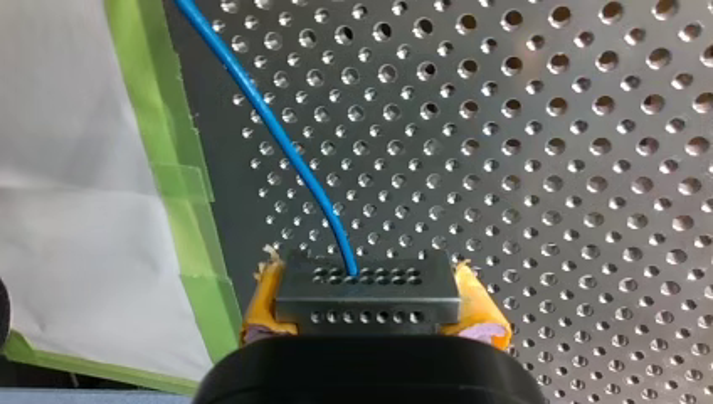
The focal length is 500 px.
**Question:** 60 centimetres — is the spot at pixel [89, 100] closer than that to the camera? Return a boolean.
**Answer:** true

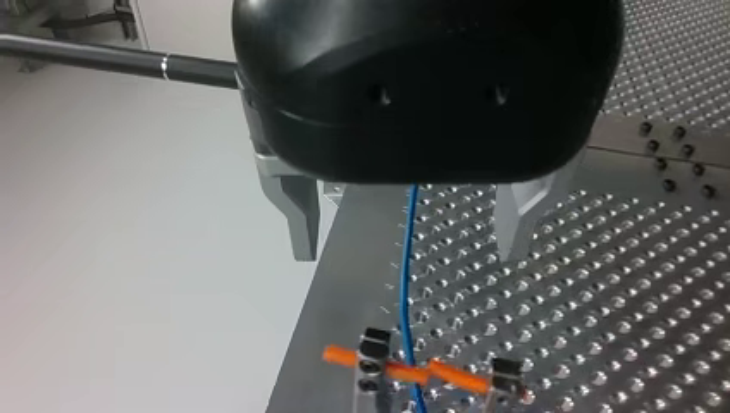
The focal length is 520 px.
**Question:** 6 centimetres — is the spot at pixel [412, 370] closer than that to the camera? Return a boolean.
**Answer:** false

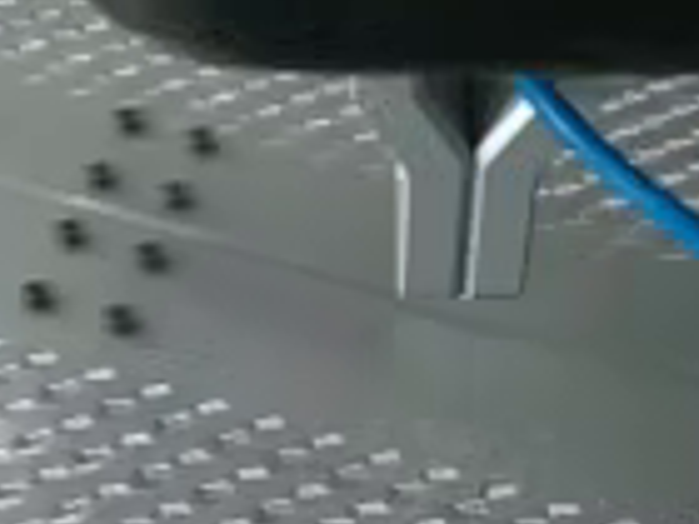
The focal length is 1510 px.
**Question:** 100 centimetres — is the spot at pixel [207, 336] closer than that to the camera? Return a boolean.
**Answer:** true

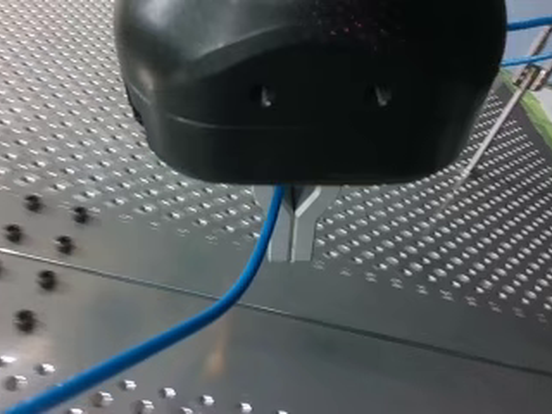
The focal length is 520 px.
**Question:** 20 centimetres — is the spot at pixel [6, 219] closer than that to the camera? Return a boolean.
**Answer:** false

